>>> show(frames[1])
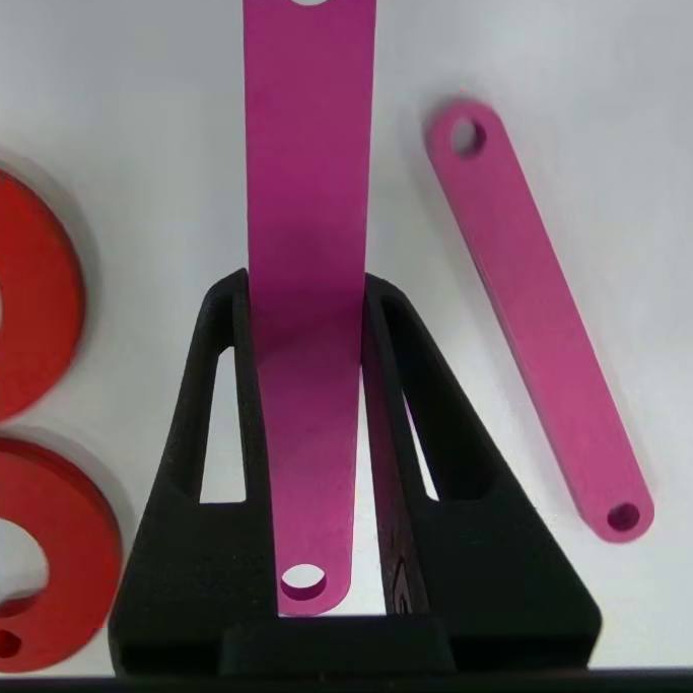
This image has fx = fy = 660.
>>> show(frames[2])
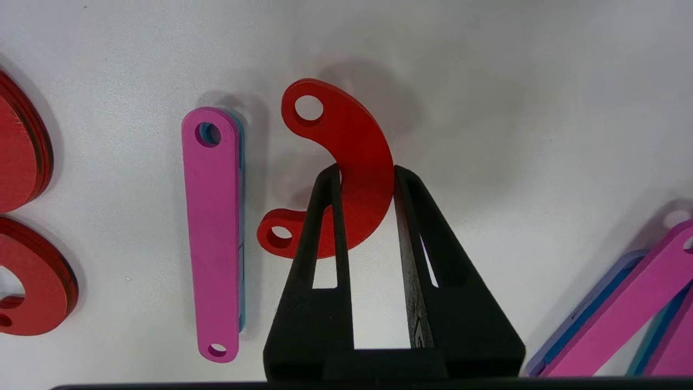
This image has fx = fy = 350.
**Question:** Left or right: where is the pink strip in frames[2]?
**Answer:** left

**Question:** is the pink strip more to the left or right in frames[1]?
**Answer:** right

